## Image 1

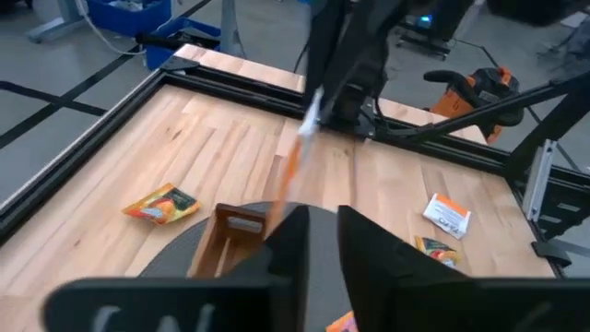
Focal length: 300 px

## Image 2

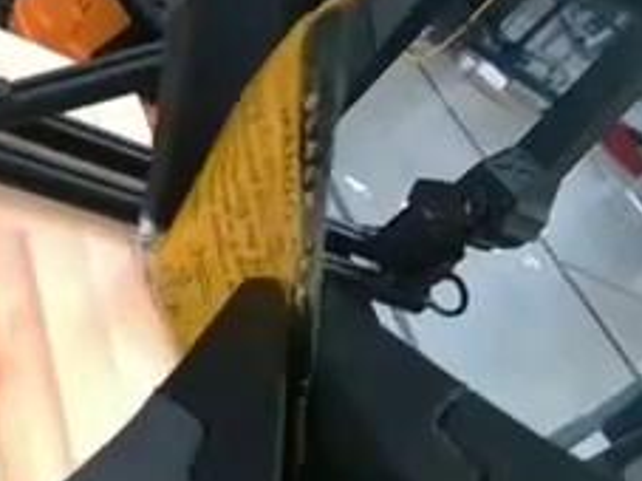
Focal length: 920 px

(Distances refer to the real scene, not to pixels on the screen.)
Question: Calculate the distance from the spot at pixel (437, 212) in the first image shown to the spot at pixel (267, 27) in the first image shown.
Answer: 301cm

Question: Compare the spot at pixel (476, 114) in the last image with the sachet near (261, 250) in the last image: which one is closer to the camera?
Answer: the sachet near (261, 250) in the last image

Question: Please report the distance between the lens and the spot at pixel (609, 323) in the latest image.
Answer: 414cm

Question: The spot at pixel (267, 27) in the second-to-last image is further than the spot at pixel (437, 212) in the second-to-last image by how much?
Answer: 255cm

